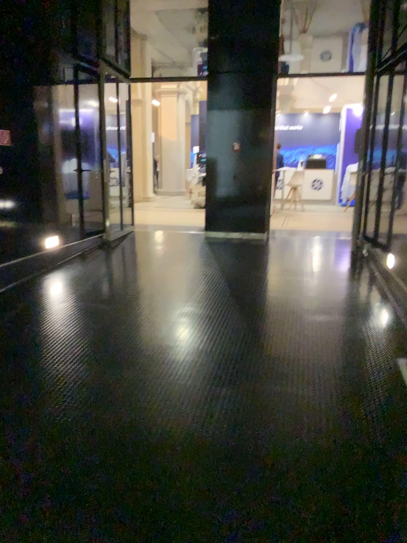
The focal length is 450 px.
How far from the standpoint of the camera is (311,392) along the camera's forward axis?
286 centimetres

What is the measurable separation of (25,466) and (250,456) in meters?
1.12

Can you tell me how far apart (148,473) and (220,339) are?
1.62m

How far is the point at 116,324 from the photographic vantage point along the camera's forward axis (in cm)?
396

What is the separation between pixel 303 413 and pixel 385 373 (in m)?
0.71

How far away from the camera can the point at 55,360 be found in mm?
3314

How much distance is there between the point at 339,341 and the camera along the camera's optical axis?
340cm

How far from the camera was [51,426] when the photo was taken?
2518mm

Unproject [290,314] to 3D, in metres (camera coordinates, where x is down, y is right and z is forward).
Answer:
(0.42, 0.76, 3.92)

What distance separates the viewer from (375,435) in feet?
8.02

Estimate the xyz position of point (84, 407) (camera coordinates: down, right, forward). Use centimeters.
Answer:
(84, -70, 267)

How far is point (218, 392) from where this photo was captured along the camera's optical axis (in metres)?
2.87

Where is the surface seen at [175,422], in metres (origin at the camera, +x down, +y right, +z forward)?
(0.89, -0.15, 2.56)

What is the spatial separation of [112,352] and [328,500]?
1.99 metres

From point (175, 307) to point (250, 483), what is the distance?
2340 mm

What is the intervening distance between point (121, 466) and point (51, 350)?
4.89ft

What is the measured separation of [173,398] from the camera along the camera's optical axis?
280 cm

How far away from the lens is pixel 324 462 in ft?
7.45
